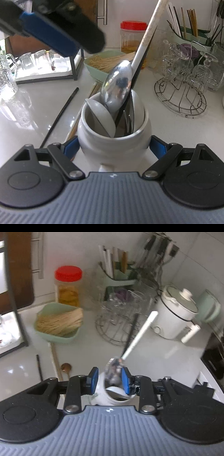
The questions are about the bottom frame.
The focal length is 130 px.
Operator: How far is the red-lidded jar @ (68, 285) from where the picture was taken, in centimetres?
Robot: 36.1 cm.
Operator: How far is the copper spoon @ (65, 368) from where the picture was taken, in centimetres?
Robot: 34.2 cm.
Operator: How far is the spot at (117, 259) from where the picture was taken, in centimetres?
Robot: 45.2 cm.
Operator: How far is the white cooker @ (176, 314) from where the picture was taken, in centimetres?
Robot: 43.9 cm.
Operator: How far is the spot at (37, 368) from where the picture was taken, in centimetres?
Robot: 31.5 cm.
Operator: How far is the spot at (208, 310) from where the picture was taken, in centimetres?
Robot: 61.8 cm.
